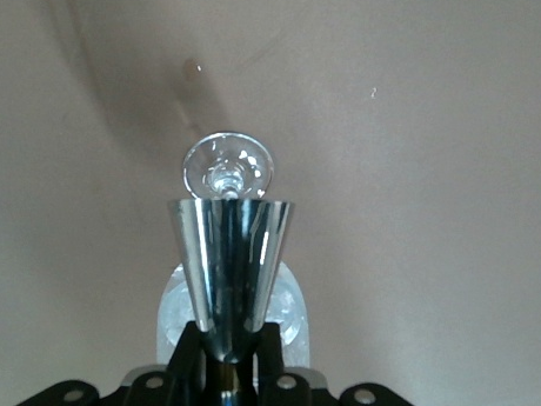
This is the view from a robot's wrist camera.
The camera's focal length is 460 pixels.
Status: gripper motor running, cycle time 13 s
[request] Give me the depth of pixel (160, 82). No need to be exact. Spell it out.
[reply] Thirty centimetres
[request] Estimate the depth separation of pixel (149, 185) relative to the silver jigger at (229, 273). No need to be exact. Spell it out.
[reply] Twenty-two centimetres
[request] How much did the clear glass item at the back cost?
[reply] I can't tell its price from the photo.
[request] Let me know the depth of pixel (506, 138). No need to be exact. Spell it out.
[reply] Thirty-five centimetres
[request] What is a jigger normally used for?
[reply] Measuring liquor for drinks.
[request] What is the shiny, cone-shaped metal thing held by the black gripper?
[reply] It looks like a metal jigger.
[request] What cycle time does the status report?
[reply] 13 s
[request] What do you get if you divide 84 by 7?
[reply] 84 divided by 7 is 12.
